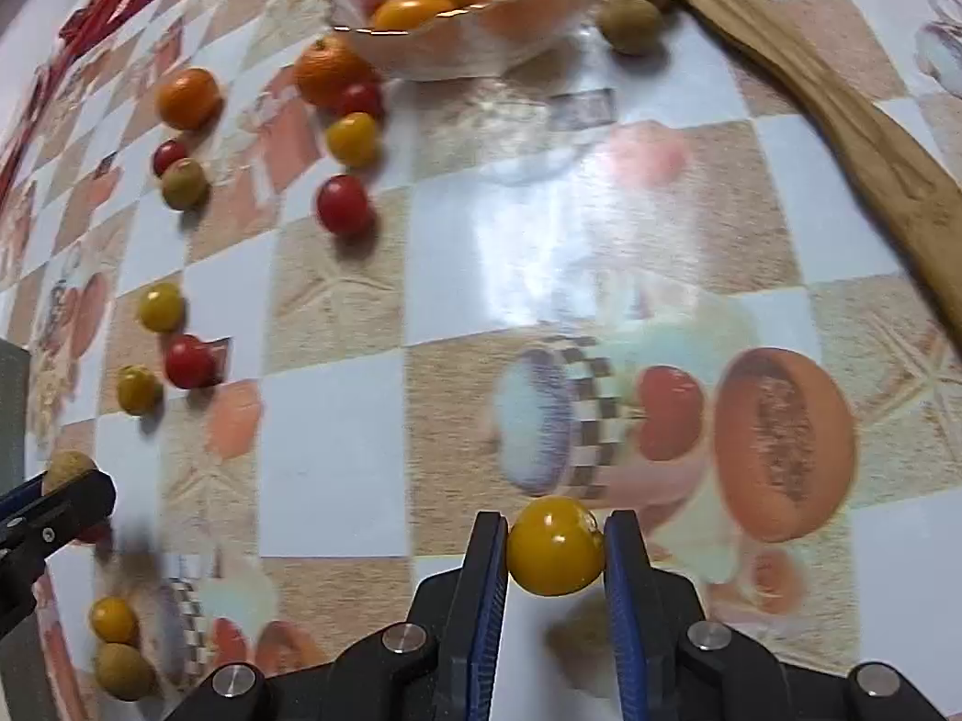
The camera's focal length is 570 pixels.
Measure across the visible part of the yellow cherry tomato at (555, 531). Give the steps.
Physical size ≈ 2.1 cm
Edge pixels: (555, 495), (555, 597)
Size in pixels = 597 - 495 = 102 px
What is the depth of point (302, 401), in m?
0.184
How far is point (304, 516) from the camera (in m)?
0.173
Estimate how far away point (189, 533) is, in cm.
18.4
